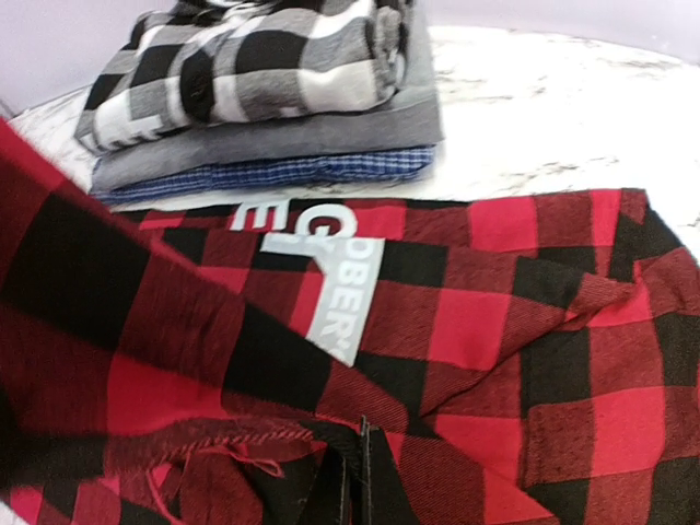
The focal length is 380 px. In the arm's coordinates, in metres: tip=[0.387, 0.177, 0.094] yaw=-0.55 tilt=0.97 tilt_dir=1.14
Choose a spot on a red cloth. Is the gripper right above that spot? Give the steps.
Red cloth: pixel (523, 374)
Going straight down, the gripper lands at: (372, 449)
Gap right in the image ≈ 0.074 m
Gap up in the image ≈ 0.029 m
Image right, in the arm's axes = (cos(yaw), sin(yaw)) = (cos(-0.55), sin(-0.55)) = (0.853, -0.523)
Image up, in the arm's axes = (-sin(yaw), cos(yaw)) = (0.523, 0.853)
Move = gap right · image right + gap up · image up = 0.074 · (0.853, -0.523) + 0.029 · (0.523, 0.853) = (0.078, -0.014) m
Target = tip + move = (0.387, 0.177) + (0.078, -0.014) = (0.465, 0.163) m
Length of the move = √(0.078² + (-0.014)²) = 0.079 m
Lined up (within 0.02 m)? 0.079 ≥ 0.02, so no
